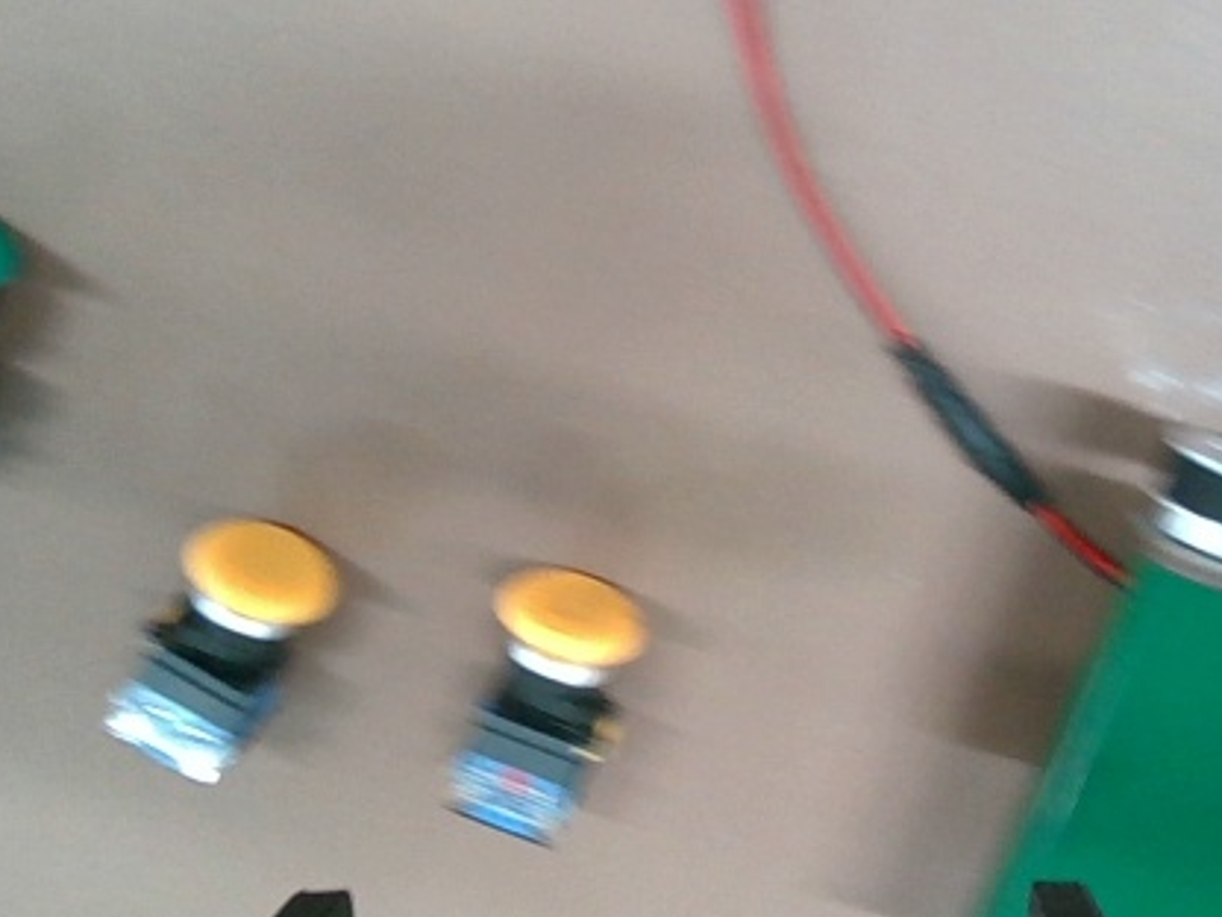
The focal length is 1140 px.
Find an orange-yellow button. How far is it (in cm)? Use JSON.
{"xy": [568, 615], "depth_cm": 32.2}
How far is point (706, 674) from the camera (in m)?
0.35
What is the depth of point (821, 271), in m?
0.31
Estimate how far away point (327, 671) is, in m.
0.36
